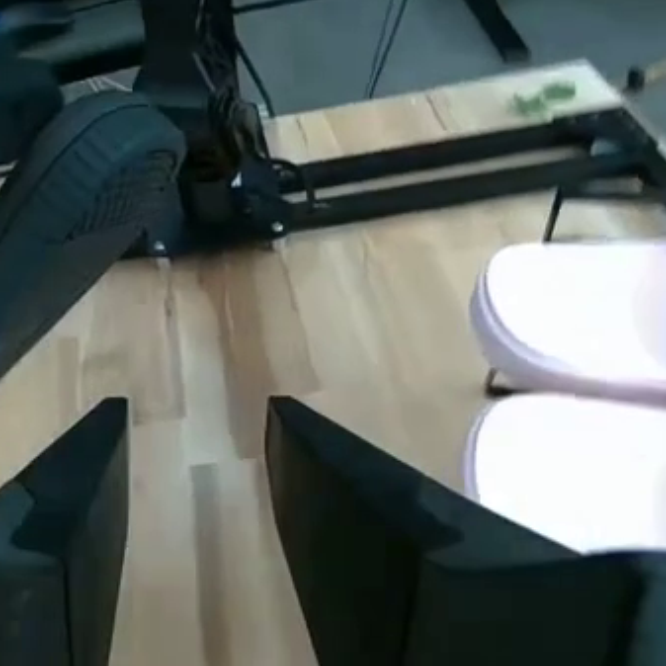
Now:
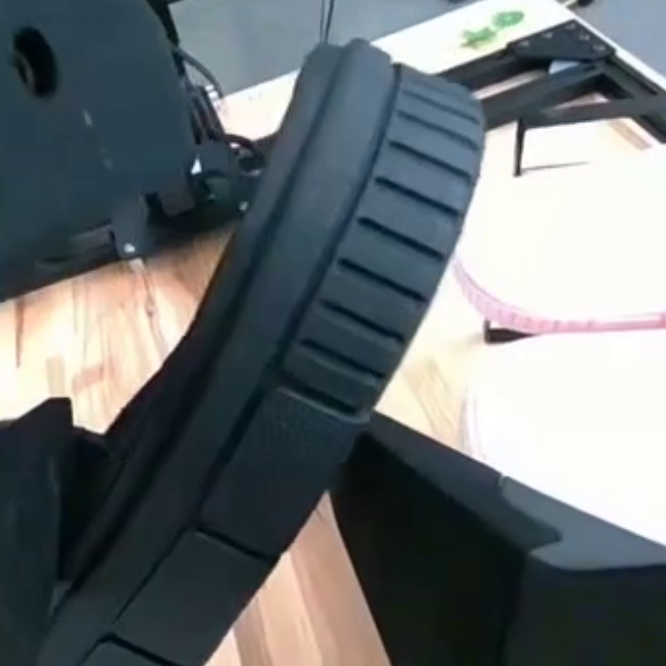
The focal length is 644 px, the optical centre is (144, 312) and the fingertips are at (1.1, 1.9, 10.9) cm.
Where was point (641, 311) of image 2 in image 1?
[641, 375]
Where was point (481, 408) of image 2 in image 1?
[479, 448]
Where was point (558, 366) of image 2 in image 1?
[554, 422]
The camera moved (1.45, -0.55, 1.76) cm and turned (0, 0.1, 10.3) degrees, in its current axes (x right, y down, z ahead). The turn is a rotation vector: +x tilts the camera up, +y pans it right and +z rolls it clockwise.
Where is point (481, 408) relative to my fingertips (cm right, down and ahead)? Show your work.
Same point in image 1: (479, 448)
Lens distortion: small
Without the rotation = (479, 448) rotated by (0, -0.1, -10.3) degrees = (496, 386)
Shift in y = 386 − 408 = -22 px
Pixels from centre = 386 − 312 = 74 px
Depth = (focal length × move down − pixels from centre × move ahead) ÷ shift = (644 × (-0.55) − 74 × 1.76) ÷ (-22) = (-354.2 − 130.24) ÷ (-22) = -484.44 ÷ (-22) = 22.0 cm
Right of the camera = (x − centre x) × depth ÷ focal length = (481 − 144) × 22.0 ÷ 644 = 11.5 cm
Down from the camera = (y − centre y) × depth ÷ focal length = (408 − 312) × 22.0 ÷ 644 = 3.3 cm
From the fingertips = (right, down, depth) − fingertips = (11.5, 3.3, 22.0) − (1.1, 1.9, 10.9) = (10.4, 1.4, 11.1) cm
Between the fingers? no
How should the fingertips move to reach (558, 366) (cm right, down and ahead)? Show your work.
Same point in image 1: (554, 422)
Lens distortion: small
Without the rotation = (554, 422) rotated by (0, -0.1, -10.3) degrees = (565, 347)
Shift in y = 347 − 366 = -19 px
Pixels from centre = 347 − 312 = 35 px
Depth = (focal length × move down − pixels from centre × move ahead) ÷ shift = (644 × (-0.55) − 35 × 1.76) ÷ (-19) = (-354.2 − 61.6) ÷ (-19) = -415.8 ÷ (-19) = 21.9 cm
Right of the camera = (x − centre x) × depth ÷ focal length = (558 − 144) × 21.9 ÷ 644 = 14.1 cm
Down from the camera = (y − centre y) × depth ÷ focal length = (366 − 312) × 21.9 ÷ 644 = 1.8 cm
From the fingertips = (right, down, depth) − fingertips = (14.1, 1.8, 21.9) − (1.1, 1.9, 10.9) = (13.0, -0.1, 11.0) cm
Between the fingers? no
